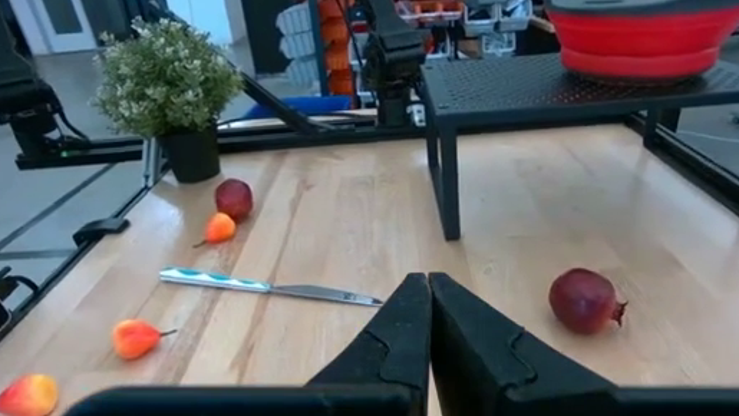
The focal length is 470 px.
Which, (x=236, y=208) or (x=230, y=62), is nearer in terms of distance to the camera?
(x=236, y=208)

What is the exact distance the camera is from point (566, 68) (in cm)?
48.2

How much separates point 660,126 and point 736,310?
1.184 ft

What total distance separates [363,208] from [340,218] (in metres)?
0.033

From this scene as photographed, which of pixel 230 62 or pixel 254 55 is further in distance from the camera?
pixel 254 55

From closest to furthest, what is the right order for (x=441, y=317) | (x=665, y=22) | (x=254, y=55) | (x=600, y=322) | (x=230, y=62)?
(x=441, y=317), (x=600, y=322), (x=665, y=22), (x=230, y=62), (x=254, y=55)

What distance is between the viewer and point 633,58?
0.409 metres

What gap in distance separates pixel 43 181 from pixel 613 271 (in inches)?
142.39

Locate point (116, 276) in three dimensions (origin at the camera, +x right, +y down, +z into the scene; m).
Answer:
(-0.261, 0.071, 0.480)

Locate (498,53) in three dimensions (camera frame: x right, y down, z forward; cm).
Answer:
(64.3, -76.7, 228.7)

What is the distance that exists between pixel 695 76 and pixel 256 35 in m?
4.975

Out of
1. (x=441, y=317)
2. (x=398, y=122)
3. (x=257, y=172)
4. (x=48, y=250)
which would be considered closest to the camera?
(x=441, y=317)

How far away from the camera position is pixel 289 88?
153.27 inches

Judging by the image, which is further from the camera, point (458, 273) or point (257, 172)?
point (257, 172)

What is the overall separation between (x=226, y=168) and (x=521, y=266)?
48.0 centimetres

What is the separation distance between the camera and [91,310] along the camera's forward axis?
1.421 ft

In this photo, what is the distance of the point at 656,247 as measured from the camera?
434mm

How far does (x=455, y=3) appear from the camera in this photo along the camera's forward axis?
227.6cm

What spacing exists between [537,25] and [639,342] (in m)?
2.205

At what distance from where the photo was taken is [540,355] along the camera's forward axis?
0.212ft

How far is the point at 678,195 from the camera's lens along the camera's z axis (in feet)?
1.683

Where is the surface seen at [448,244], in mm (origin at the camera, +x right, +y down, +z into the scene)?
(81, 38, 474)

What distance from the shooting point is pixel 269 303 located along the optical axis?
418mm
